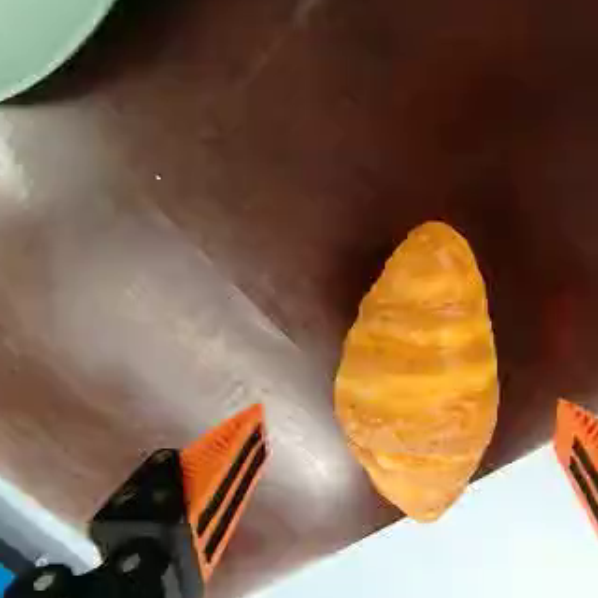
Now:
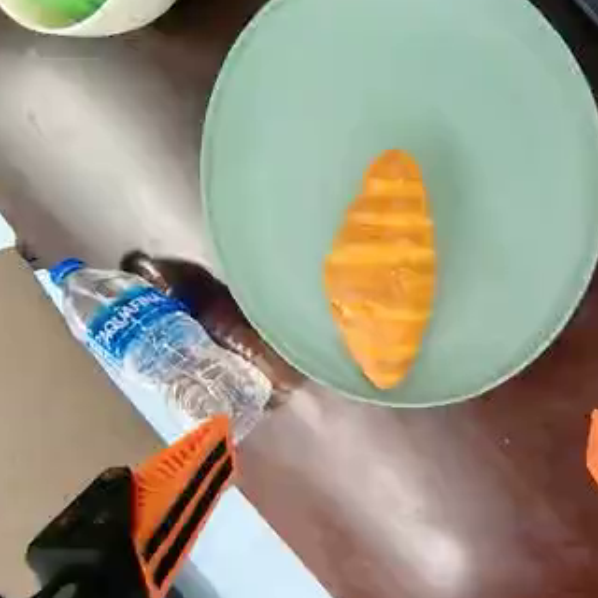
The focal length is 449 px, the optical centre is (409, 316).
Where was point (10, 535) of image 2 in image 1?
out of view
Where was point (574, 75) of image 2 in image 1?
out of view
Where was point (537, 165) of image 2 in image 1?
out of view
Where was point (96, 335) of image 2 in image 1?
out of view
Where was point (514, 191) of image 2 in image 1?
out of view
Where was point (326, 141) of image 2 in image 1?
out of view
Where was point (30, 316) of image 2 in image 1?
out of view
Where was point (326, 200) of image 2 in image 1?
out of view
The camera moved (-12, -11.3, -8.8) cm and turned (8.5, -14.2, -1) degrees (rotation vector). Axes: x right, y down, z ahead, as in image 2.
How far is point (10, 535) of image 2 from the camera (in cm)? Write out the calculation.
In image 1: out of view, so can't triangulate
Depth by eye ~ 52.7 cm
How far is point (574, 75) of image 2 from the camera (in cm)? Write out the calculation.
In image 1: out of view, so can't triangulate
Depth by eye ~ 21.3 cm
